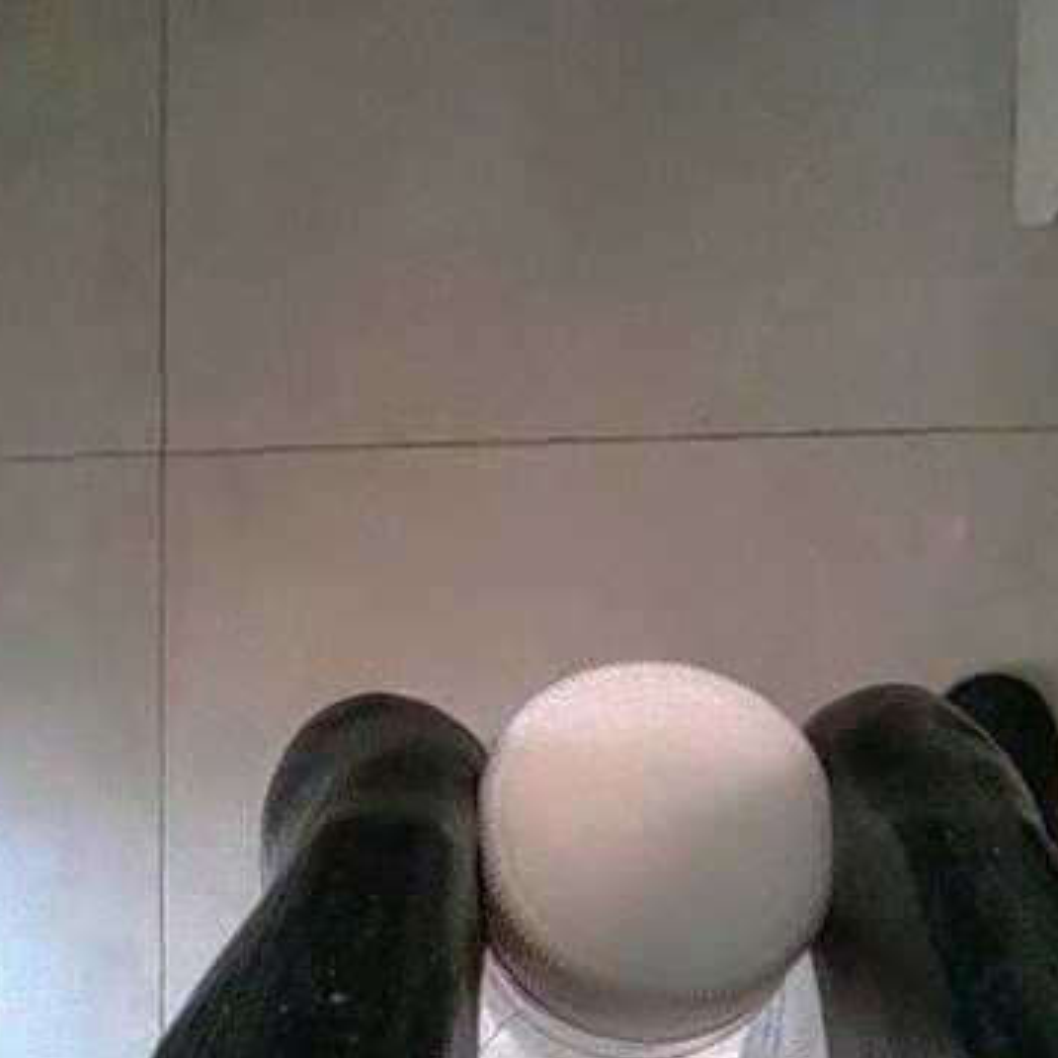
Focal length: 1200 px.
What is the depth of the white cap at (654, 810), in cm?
9.0
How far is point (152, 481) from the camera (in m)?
0.713
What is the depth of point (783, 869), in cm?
8.5
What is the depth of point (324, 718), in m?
0.092
